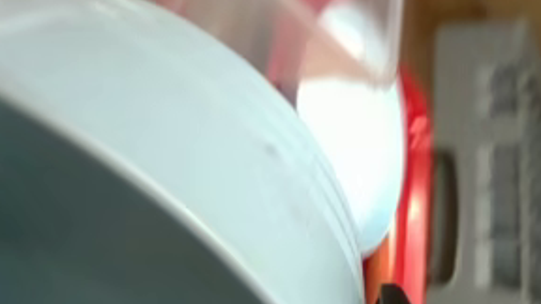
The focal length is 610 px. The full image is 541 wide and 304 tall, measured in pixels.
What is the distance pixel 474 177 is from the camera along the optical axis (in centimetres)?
63.2

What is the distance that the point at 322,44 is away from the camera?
0.853 ft

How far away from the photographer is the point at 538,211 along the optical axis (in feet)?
2.149

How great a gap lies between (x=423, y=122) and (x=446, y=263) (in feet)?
0.491

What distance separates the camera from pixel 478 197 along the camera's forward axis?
624 millimetres

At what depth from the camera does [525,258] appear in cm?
58.9

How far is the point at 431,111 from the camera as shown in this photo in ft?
2.219

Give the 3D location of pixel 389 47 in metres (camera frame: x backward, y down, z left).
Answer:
(-0.290, -0.051, -0.058)

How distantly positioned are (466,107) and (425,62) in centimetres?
7.0

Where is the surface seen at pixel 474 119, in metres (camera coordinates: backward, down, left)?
(-0.651, -0.036, -0.226)

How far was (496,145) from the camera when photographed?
2.068 ft

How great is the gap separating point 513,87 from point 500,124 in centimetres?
4.6

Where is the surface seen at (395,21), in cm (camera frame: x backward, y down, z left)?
(-29.7, -6.5, -6.3)

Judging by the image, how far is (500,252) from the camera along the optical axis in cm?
60.0

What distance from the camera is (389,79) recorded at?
0.288 m
